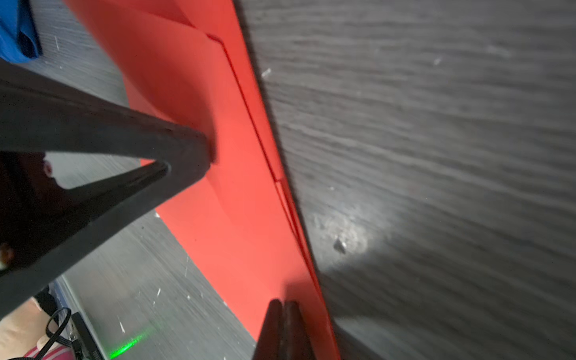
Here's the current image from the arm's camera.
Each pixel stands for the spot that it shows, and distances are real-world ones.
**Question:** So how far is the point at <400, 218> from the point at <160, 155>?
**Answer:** about 3.0 inches

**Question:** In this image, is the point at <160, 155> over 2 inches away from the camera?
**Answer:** yes

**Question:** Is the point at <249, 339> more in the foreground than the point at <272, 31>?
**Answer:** no

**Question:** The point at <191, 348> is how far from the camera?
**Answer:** about 6.5 inches

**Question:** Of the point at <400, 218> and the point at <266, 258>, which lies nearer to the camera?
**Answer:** the point at <400, 218>

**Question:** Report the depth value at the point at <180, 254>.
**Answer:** about 5.9 inches

